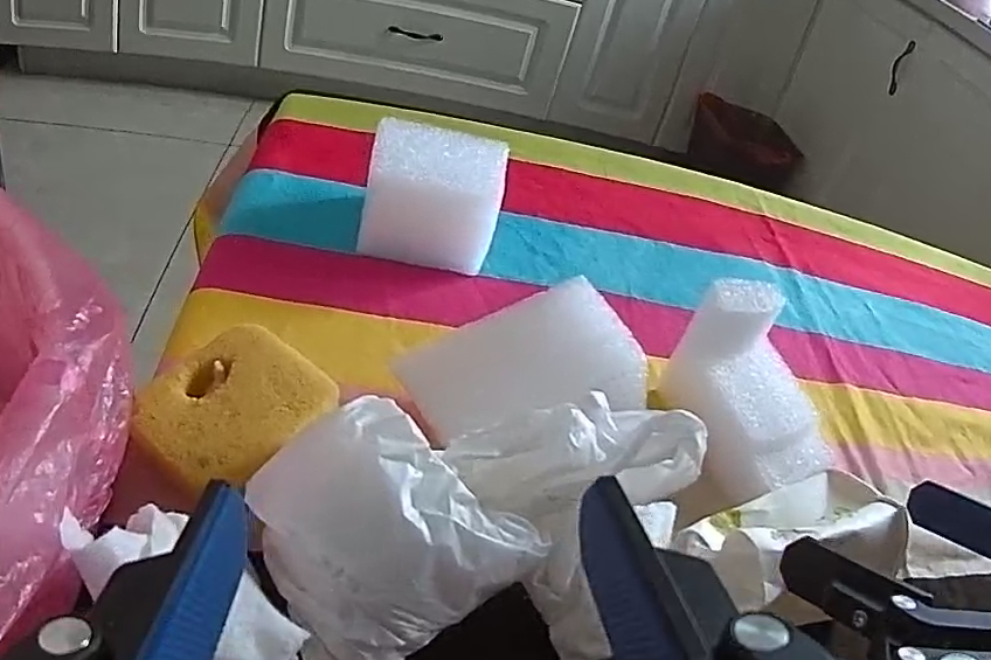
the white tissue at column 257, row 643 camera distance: 6 in
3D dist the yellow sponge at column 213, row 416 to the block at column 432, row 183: 6 in
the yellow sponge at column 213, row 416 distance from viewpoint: 9 in
